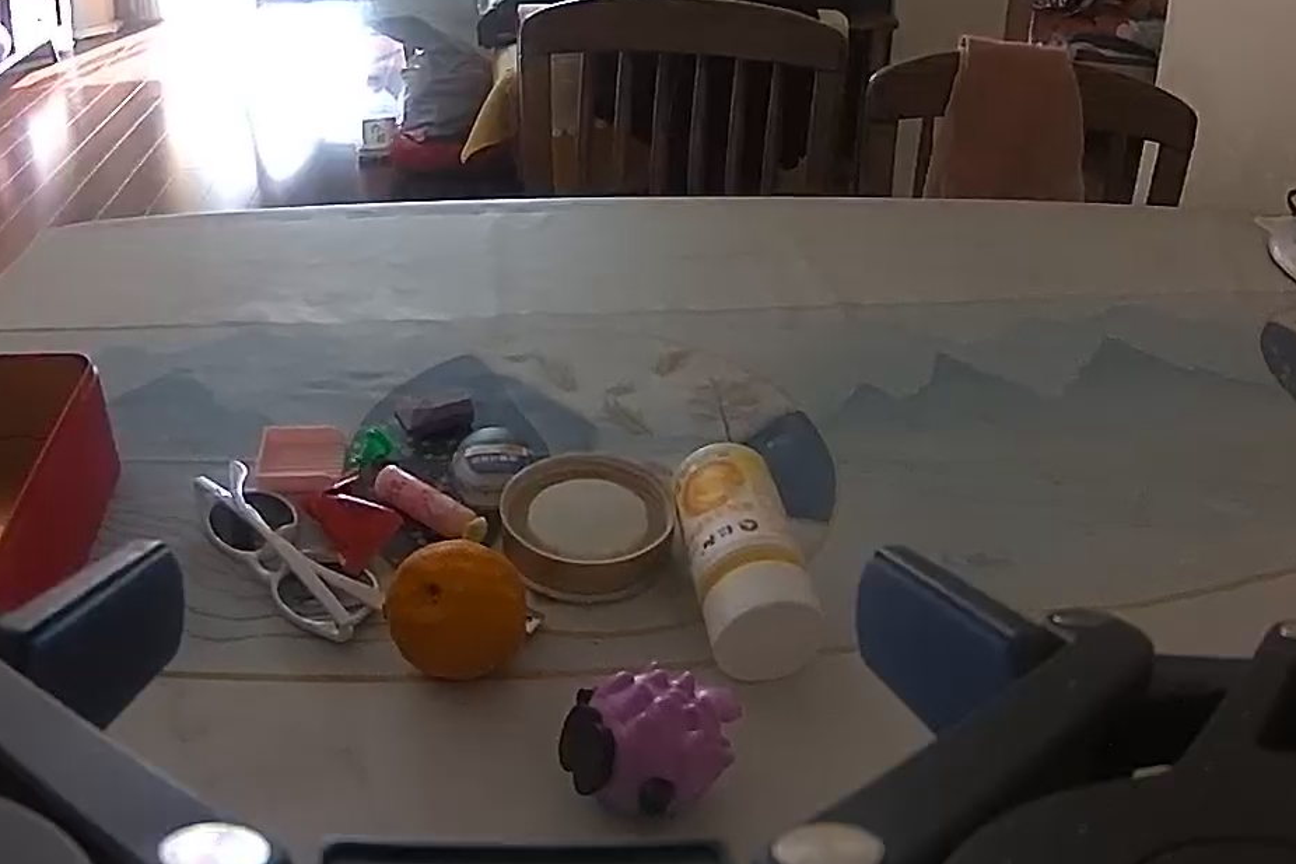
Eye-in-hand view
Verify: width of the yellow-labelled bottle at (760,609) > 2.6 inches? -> No
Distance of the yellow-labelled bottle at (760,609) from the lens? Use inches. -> Close to 14.4 inches.
